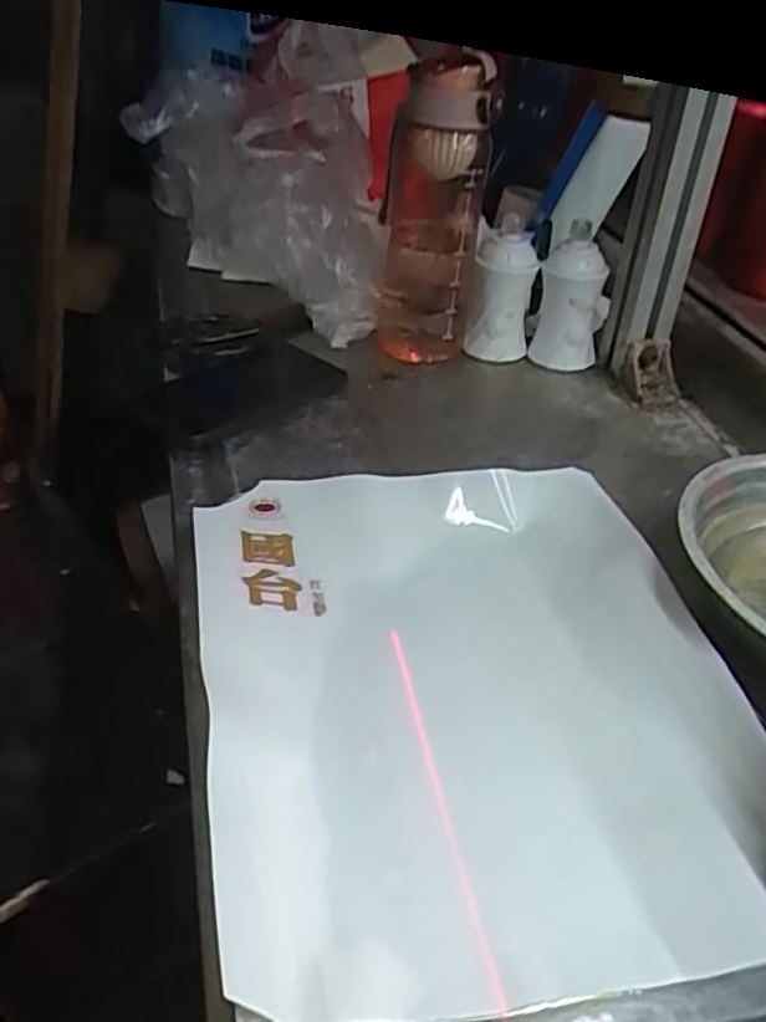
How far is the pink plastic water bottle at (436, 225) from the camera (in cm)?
66.7
